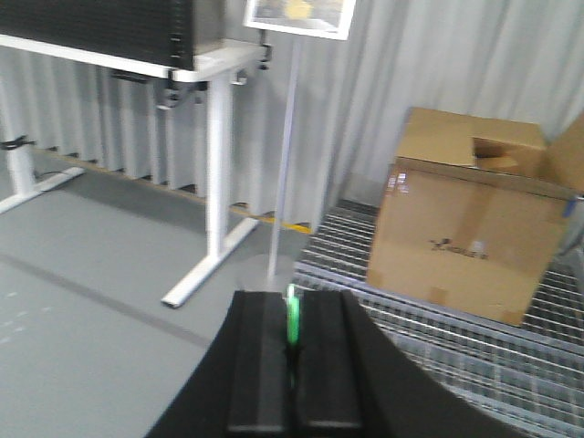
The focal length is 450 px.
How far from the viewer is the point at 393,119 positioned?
187.0 centimetres

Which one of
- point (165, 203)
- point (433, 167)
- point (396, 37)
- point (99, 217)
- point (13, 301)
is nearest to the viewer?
point (433, 167)

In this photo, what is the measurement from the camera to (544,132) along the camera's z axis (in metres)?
1.69

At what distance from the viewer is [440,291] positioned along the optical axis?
1404mm

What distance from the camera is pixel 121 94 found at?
84.77 inches

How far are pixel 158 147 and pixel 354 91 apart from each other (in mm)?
1009

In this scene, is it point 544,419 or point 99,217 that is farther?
point 99,217

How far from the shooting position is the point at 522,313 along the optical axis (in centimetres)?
135.2

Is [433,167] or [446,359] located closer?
[433,167]

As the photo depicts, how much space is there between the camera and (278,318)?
0.10 meters

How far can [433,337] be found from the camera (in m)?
1.39

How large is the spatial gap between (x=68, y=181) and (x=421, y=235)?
1823 millimetres

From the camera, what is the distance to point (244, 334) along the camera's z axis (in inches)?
3.78

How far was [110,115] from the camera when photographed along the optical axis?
2.25 meters

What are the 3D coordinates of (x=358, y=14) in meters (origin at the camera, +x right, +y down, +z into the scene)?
(0.244, -0.703, 1.671)

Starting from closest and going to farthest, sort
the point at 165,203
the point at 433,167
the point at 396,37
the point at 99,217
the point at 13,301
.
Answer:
1. the point at 433,167
2. the point at 13,301
3. the point at 396,37
4. the point at 99,217
5. the point at 165,203

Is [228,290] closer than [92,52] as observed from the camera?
No

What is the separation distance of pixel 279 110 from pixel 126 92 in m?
0.77

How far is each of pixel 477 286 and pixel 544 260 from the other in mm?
197

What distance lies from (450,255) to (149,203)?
145.6 centimetres

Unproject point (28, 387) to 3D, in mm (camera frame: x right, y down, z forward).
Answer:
(-739, 514, 1275)

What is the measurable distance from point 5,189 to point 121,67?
1322 millimetres

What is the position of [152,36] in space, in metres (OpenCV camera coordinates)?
(-0.383, -0.465, 1.250)
